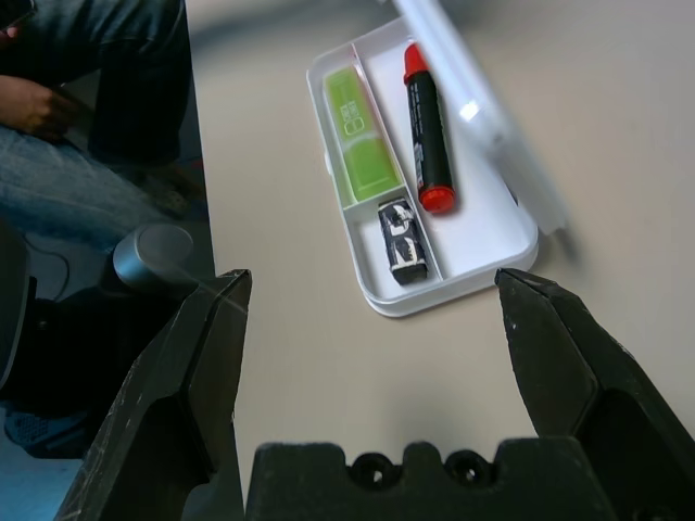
Q1. If you measured straight from the flat light-green stick to the round red-and-black marker with a ruler, what would you get?
1. 146 millimeters
2. 243 millimeters
3. 53 millimeters
4. 88 millimeters
A1. 3

Q2. Looking at the round red-and-black marker, how wide is it? In millimetres, please.
A2. 17 millimeters

Q3. Tell me how wide the stubby black-and-white patterned block is. In millimetres, please.
A3. 18 millimeters

Q4. How far is the round red-and-black marker from me, looking through this camera?
1. 66 millimeters
2. 35 millimeters
3. 124 millimeters
4. 234 millimeters
A4. 4

Q5. Measure longest side of the stubby black-and-white patterned block.
1. 65 millimeters
2. 45 millimeters
3. 22 millimeters
4. 31 millimeters
A5. 2

Q6. ok so the flat light-green stick and the stubby black-and-white patterned block, which one is further away from the camera in this shot
1. the flat light-green stick
2. the stubby black-and-white patterned block
A6. 1

